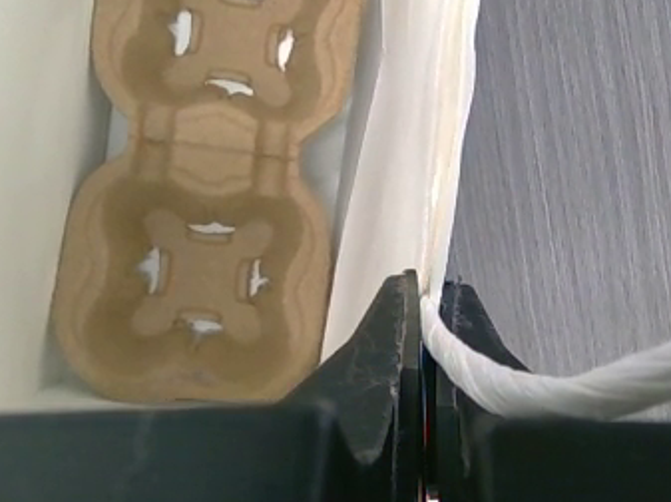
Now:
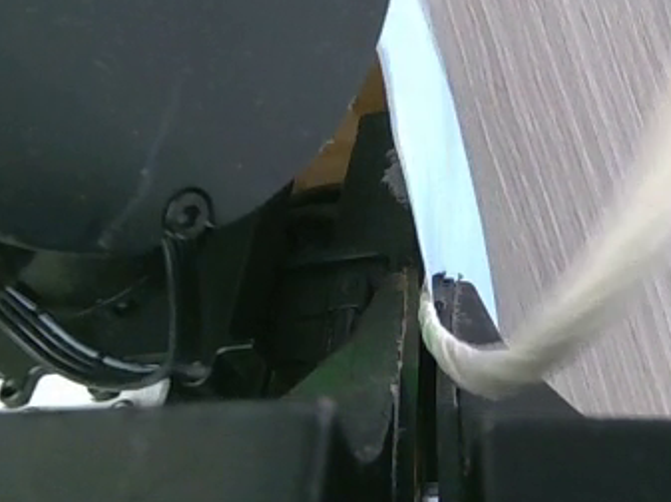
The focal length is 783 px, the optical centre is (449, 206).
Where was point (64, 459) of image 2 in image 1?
on the gripper
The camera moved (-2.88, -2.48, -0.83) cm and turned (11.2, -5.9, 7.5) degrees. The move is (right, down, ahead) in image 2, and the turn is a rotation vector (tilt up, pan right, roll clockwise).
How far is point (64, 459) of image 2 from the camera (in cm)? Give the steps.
Match in image 1: it moves with the camera, so can't triangulate
Depth ~ 3.4 cm
